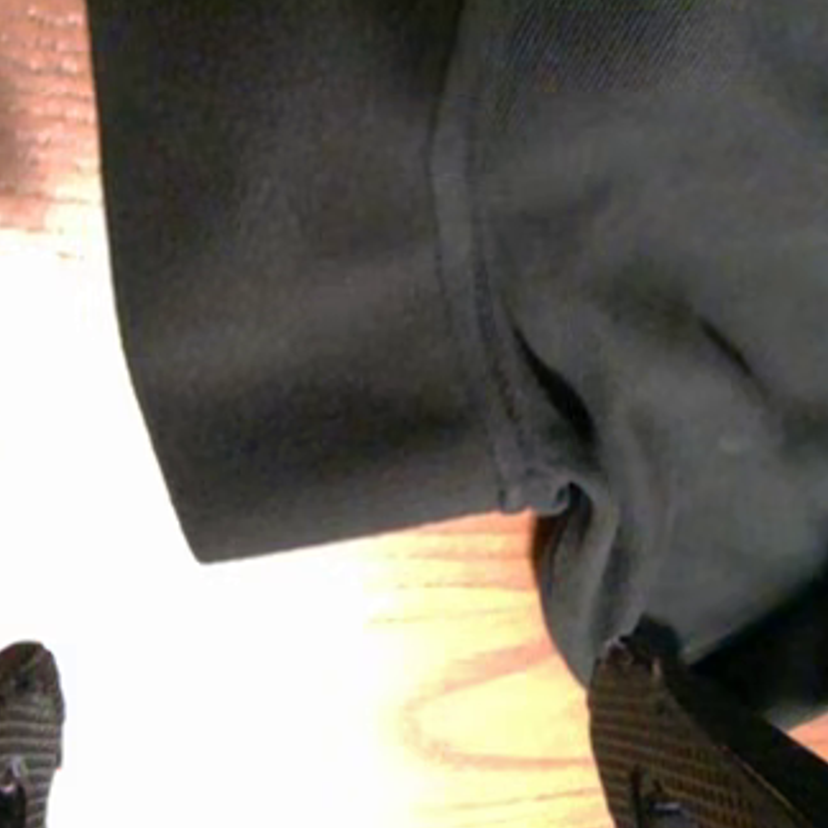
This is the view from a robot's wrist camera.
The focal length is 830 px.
[INFO] the fabric near column 624, row 221 offset from gripper (L/R): Right 57mm.
[INFO] vertical TCP jog to the fabric near column 624, row 221 in wrist frame: Up 32mm.
[INFO] the fabric near column 624, row 221 along-axis offset from the gripper tips: 85mm.
